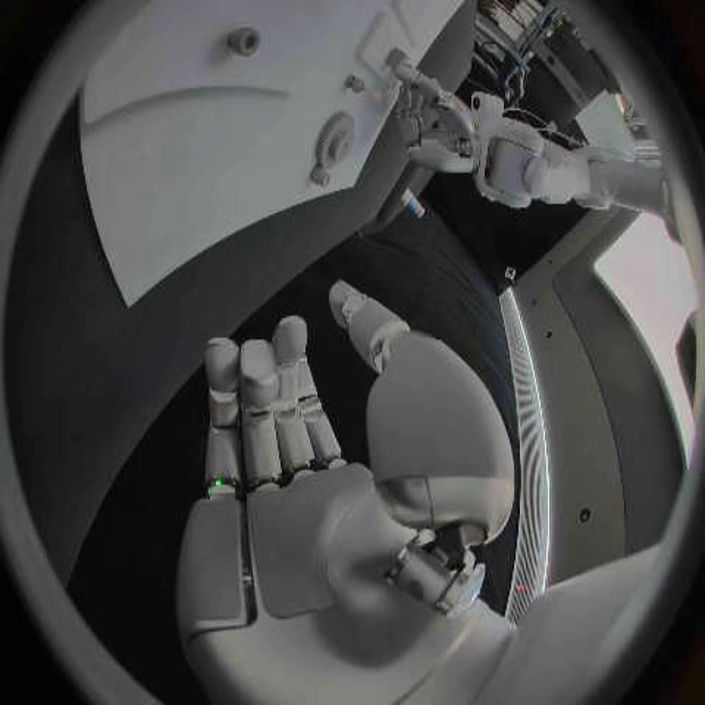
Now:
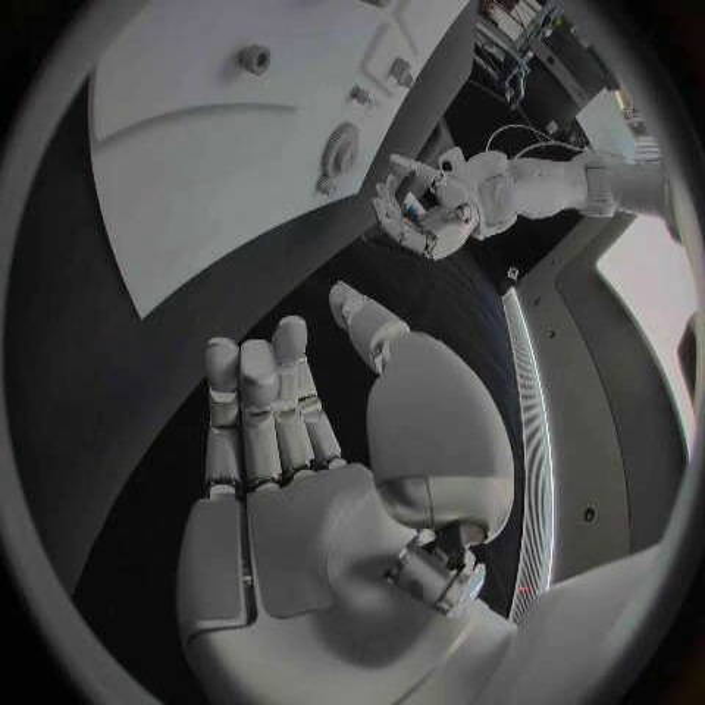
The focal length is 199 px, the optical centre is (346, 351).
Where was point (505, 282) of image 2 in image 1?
[503, 282]
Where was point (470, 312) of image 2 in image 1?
[468, 311]
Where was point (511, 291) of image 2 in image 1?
[508, 291]
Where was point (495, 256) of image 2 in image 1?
[493, 256]
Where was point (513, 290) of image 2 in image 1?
[510, 289]
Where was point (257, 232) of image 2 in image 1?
[249, 222]
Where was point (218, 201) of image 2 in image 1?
[207, 188]
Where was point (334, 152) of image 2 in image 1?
[328, 141]
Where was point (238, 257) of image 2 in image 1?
[230, 247]
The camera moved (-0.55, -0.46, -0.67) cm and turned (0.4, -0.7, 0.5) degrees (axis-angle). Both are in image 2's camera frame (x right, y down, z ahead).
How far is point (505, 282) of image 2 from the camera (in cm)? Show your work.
In image 1: (503, 282)
Lens distortion: too large to triangulate
Depth ≈ 211.5 cm
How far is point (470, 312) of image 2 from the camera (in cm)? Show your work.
In image 1: (468, 311)
Lens distortion: too large to triangulate
Depth ≈ 144.7 cm
